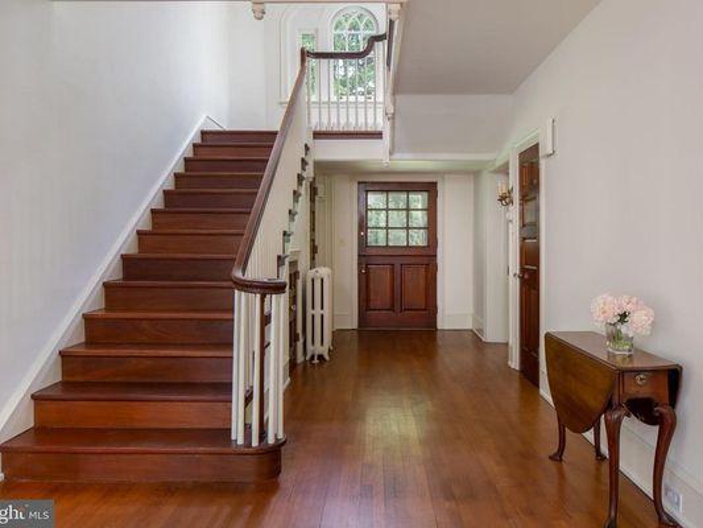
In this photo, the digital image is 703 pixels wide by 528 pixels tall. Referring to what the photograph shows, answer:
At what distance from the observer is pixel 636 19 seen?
220cm

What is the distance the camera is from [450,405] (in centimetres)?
329

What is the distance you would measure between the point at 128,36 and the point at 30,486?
2.96 metres

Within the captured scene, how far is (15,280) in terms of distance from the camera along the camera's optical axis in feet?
7.92

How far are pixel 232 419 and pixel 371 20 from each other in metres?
5.61

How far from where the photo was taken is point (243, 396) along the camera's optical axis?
2275 millimetres

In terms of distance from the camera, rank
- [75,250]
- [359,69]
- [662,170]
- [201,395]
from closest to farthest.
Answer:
[662,170] < [201,395] < [75,250] < [359,69]

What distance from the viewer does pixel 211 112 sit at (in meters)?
5.48

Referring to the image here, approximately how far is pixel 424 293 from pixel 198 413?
13.9 feet

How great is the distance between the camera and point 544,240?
11.1 feet

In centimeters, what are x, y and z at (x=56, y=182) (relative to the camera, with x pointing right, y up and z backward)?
(-163, 45, -275)

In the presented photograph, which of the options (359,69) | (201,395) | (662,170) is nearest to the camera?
(662,170)

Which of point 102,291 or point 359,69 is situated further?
point 359,69

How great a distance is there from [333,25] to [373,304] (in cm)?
360

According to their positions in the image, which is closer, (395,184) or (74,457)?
(74,457)

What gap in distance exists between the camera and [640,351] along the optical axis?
208 centimetres

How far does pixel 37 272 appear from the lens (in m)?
2.59

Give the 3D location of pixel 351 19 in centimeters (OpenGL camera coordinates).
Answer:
(0, 313, -628)

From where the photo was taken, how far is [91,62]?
312 cm

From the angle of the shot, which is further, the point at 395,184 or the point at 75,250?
the point at 395,184

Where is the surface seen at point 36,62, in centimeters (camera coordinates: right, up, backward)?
(-162, 104, -257)

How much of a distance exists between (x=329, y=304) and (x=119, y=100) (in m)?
2.39

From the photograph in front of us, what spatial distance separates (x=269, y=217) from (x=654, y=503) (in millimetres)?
2357
